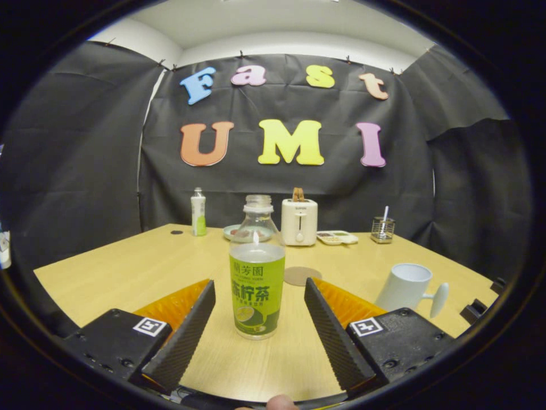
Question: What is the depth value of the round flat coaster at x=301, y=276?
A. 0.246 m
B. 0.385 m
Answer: B

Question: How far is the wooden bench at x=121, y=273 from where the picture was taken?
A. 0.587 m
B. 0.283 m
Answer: B

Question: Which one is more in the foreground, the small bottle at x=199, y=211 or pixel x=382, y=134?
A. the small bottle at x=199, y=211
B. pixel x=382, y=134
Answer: A

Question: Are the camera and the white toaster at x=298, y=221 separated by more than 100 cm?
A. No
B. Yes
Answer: A

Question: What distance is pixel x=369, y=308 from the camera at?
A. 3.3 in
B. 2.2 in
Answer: A

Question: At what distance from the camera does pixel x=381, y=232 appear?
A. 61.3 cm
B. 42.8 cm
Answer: A

